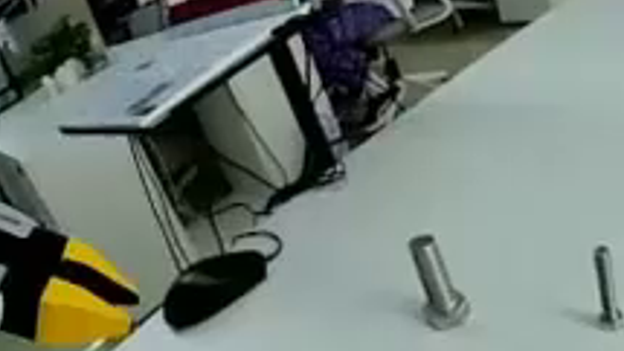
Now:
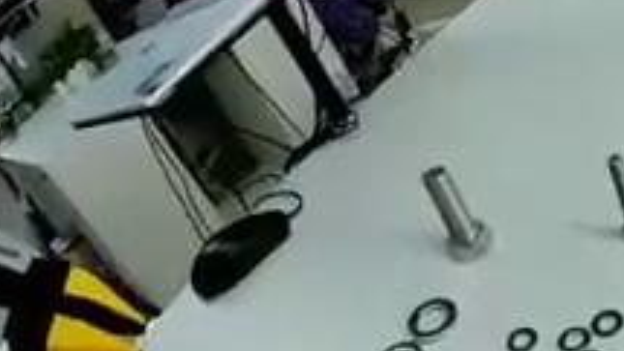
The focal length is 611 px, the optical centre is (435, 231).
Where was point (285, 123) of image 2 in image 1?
[270, 161]
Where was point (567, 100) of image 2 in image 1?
[556, 179]
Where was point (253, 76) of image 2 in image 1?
[245, 110]
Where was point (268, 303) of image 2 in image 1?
[239, 343]
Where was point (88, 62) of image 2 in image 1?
[78, 62]
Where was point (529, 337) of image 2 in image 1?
out of view
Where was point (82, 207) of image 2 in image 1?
[55, 210]
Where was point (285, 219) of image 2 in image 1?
[263, 261]
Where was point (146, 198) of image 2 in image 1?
[124, 215]
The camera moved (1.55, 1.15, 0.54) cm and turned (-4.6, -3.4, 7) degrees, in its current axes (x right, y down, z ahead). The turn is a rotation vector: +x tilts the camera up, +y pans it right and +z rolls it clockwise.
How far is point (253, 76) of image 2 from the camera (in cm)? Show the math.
In image 1: (245, 110)
Lens distortion: too large to triangulate
Depth by eye: about 231.1 cm
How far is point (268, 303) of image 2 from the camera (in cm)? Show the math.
In image 1: (239, 343)
Lens distortion: too large to triangulate
Depth by eye: about 49.4 cm
